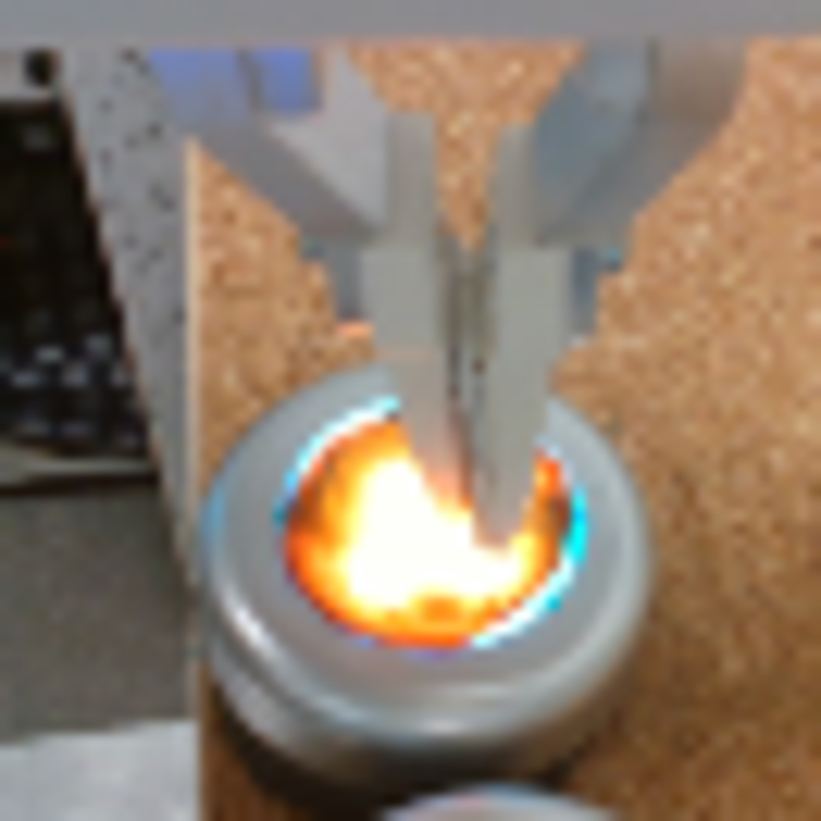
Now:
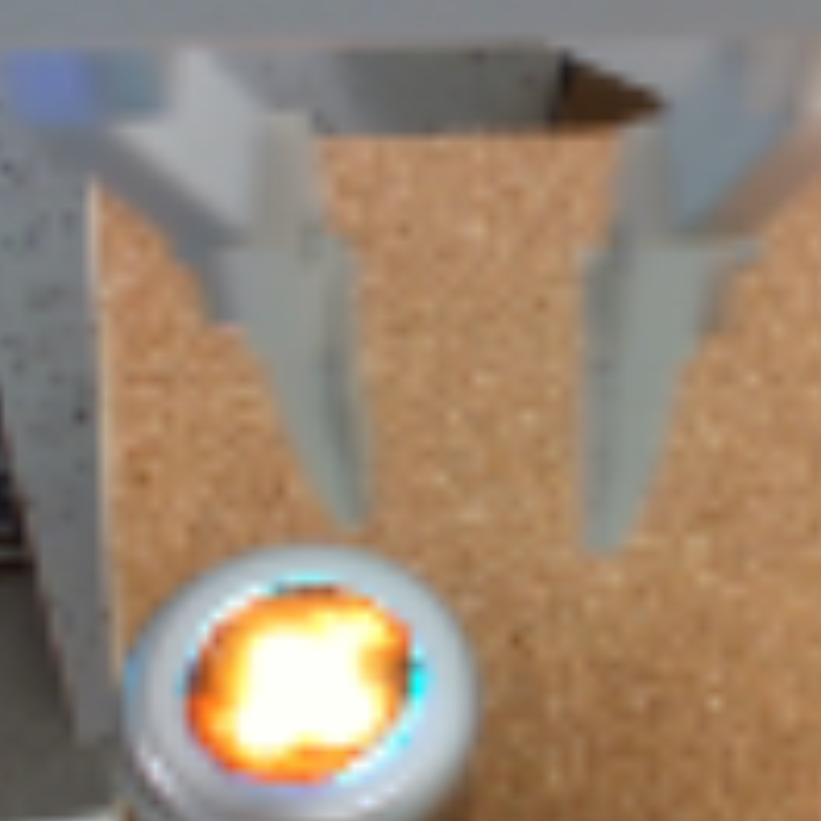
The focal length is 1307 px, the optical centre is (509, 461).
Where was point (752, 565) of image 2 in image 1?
out of view
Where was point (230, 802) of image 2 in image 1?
[335, 664]
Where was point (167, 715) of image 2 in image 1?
[259, 554]
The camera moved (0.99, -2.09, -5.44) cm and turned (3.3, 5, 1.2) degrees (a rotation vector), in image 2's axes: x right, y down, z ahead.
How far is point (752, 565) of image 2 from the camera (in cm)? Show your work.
Same point in image 1: out of view, so can't triangulate
Estimated depth ~ 31.9 cm
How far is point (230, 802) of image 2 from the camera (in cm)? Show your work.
Same point in image 1: (335, 664)
Lens distortion: small
With the camera's turn undone = (335, 664) rotated by (-3.3, -5, -1.2) degrees = (220, 751)
Parallax in y = 751 - 802 = -51 px
Pixels from centre = 751 - 461 = 290 px
Depth = (focal length * move down - pixels from centre * move ahead) / parallax = (1307 * (-2.09) - 290 * (-5.44)) / (-51) = (-2731.63 - (-1577.6)) / (-51) = -1154.03 / (-51) = 22.6 cm
